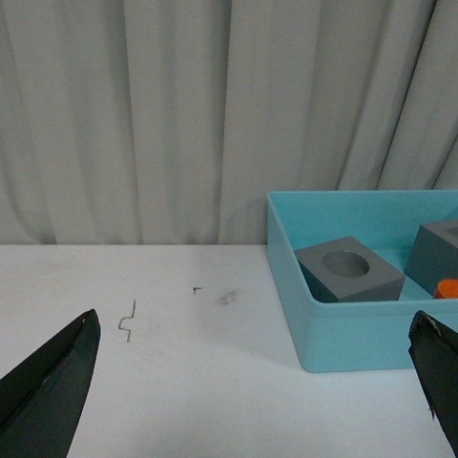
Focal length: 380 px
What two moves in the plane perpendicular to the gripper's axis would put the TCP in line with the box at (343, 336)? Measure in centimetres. Move the gripper 11.6 centimetres to the right and 19.7 centimetres down.
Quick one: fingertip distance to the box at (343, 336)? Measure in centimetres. Around 29.7 centimetres, I'd say.
